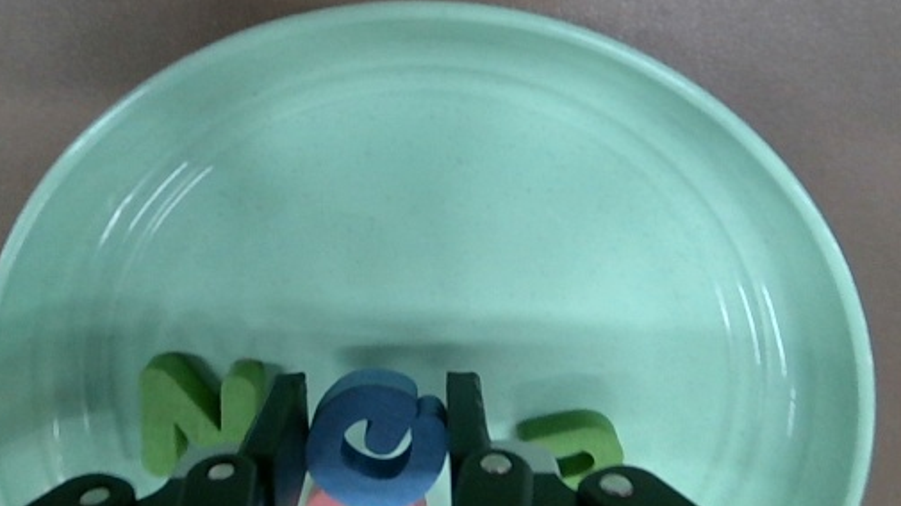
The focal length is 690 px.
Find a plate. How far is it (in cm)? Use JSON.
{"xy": [421, 191], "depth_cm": 16.2}
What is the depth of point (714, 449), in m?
0.173
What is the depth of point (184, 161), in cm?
15.5
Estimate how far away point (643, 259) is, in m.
0.164
